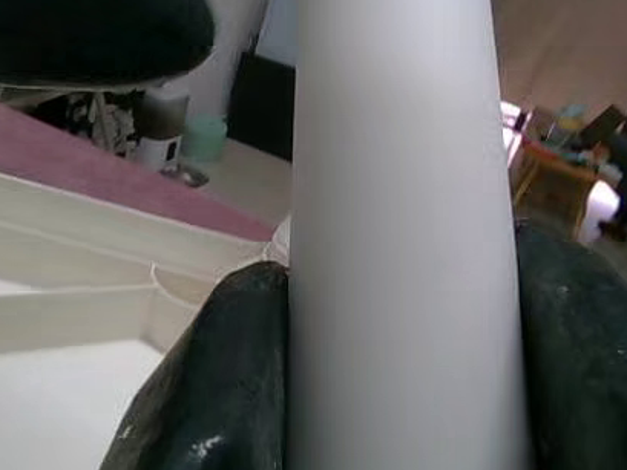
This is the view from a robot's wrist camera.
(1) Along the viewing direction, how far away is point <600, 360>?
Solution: 6.1 centimetres.
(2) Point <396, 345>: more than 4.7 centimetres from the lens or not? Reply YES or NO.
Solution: YES.
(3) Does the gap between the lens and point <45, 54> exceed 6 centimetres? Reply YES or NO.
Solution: YES.
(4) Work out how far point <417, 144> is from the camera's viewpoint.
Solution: That's 7.7 centimetres.
